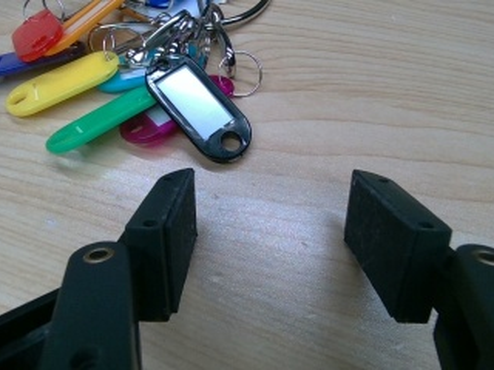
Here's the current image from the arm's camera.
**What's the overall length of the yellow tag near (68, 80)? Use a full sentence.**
End to end, the yellow tag near (68, 80) spans about 0.047 metres.

